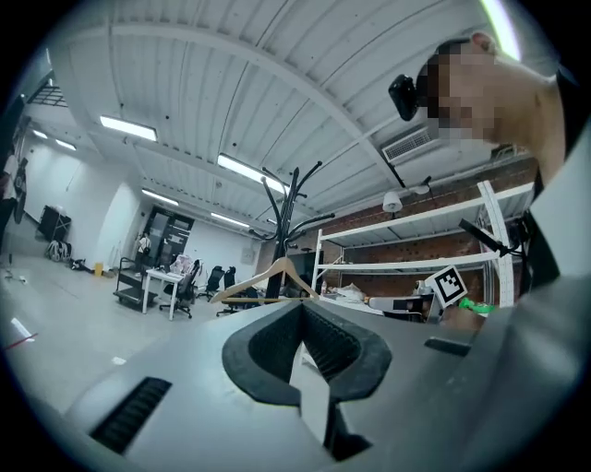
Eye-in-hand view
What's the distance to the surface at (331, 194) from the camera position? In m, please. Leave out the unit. 2.692
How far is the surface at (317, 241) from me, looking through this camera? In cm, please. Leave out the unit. 320.8
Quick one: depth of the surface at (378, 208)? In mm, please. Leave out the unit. 2152
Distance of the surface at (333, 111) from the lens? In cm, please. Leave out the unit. 104.3
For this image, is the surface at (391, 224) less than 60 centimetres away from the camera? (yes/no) No
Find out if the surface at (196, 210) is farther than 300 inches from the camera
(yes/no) No
